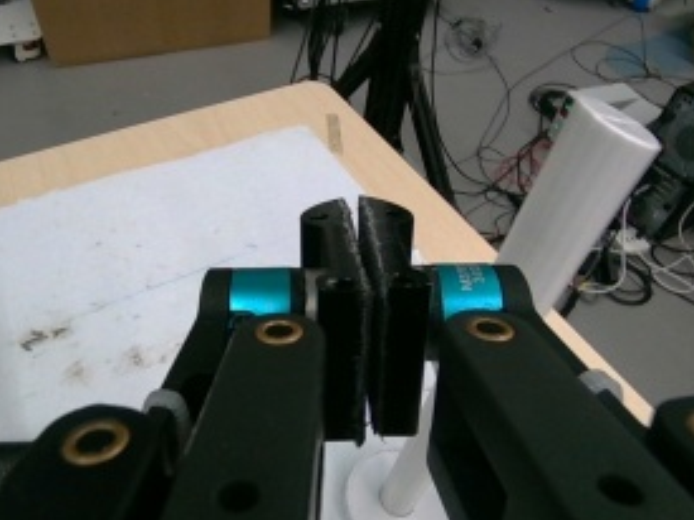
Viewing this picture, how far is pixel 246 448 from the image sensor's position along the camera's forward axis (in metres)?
0.06

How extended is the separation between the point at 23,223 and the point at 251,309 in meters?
0.40

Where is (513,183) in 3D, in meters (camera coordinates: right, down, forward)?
(0.461, -0.214, 1.574)

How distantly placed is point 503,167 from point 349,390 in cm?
161.4

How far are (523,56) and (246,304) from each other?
220.3 centimetres

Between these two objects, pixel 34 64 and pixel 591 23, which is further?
pixel 591 23

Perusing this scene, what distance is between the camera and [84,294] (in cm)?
37.8

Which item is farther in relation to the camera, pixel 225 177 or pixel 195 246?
pixel 225 177

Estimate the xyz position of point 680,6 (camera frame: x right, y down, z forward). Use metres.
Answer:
(1.416, -1.082, 2.477)

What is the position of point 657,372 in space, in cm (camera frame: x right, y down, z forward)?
(66.4, 24.3, 121.6)

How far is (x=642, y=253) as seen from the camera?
1421 millimetres

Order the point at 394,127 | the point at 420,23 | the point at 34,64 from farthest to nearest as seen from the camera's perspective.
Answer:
the point at 34,64
the point at 394,127
the point at 420,23

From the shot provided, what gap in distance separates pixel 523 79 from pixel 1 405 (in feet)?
6.46

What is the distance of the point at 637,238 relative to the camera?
1.44m

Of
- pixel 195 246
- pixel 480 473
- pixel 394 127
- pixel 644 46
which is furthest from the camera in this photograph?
pixel 644 46

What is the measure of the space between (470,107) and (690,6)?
1.39m

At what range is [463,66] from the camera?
6.484ft

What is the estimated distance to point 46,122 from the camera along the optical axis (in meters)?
1.55

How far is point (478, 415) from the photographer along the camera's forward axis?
68mm

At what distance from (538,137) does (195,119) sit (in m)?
1.37

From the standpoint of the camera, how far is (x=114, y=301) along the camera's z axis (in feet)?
1.24

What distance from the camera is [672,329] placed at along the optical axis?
4.237 feet

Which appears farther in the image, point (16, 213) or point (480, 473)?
point (16, 213)
